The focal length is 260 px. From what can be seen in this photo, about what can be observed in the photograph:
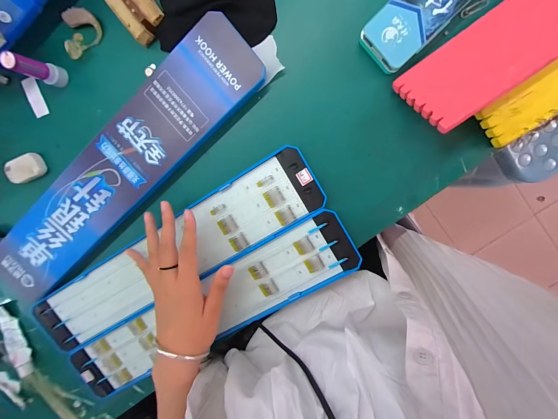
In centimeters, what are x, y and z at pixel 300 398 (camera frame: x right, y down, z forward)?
(2.0, 17.9, 24.6)

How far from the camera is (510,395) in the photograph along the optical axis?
0.609ft

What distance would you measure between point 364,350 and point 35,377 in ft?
1.753

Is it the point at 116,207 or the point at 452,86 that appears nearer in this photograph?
the point at 452,86

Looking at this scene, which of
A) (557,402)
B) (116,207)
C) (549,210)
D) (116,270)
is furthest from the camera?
(549,210)

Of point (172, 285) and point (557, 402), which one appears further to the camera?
point (172, 285)

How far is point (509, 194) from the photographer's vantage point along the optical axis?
1.053 meters

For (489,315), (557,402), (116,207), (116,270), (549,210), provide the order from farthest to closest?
(549,210)
(116,270)
(116,207)
(489,315)
(557,402)

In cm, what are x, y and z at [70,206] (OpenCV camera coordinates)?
(-26.8, -0.4, 33.4)

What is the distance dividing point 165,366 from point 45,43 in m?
0.401

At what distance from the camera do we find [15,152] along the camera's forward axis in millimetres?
355

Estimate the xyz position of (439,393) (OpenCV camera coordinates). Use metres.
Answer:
(0.116, 0.134, 0.188)

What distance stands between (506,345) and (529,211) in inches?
48.30

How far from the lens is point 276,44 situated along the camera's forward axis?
29.3 centimetres

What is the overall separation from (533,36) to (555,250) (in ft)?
4.323

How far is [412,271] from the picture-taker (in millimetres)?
362

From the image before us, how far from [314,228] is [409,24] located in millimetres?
235

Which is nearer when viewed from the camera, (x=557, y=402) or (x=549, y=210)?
(x=557, y=402)

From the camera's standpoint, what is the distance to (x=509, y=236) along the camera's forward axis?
1.135 m

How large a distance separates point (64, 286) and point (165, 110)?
0.999ft

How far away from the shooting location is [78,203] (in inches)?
13.06

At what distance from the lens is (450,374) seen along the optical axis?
19.5 centimetres

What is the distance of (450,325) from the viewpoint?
26.4 cm
